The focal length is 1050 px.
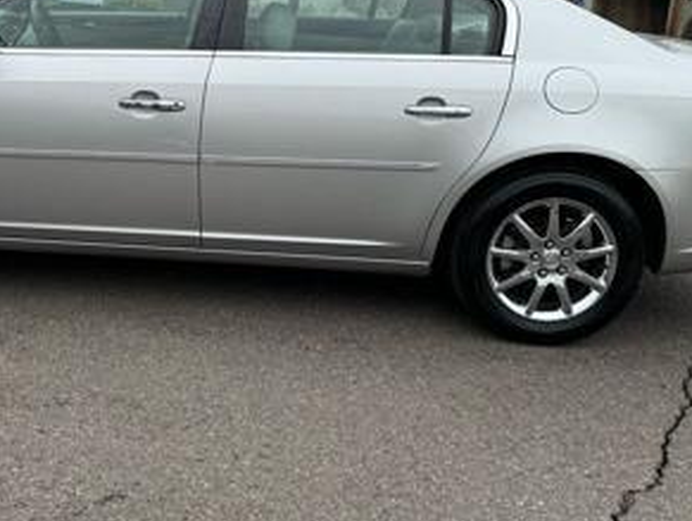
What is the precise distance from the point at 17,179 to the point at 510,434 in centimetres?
208

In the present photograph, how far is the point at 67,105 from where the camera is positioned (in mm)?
3998

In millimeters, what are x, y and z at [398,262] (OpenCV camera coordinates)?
(206, 5, 4412)

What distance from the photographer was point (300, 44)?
4.19m

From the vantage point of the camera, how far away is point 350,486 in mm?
3218

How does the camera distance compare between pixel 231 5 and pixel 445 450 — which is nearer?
pixel 445 450

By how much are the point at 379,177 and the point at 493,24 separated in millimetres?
787

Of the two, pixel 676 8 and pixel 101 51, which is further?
pixel 676 8

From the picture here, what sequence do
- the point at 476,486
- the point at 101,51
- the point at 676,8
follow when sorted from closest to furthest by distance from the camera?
the point at 476,486 → the point at 101,51 → the point at 676,8

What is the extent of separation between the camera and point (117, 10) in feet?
13.7

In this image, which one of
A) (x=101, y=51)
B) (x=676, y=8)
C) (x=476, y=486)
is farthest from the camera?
(x=676, y=8)

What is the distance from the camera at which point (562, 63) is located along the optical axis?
14.1ft

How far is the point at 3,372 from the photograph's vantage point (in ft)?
12.0

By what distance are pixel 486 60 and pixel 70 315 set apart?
6.46ft

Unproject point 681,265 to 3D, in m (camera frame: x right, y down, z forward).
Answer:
(1.33, 0.01, 4.52)

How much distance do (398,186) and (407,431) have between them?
3.46ft

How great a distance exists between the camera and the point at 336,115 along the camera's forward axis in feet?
13.5

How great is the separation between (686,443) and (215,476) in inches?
64.4

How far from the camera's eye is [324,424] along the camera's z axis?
359 cm

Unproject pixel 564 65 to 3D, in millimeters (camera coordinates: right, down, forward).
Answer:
(860, -781, 4298)

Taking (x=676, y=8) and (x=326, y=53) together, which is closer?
(x=326, y=53)

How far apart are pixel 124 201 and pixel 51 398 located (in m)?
0.94

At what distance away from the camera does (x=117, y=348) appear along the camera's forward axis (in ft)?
13.0
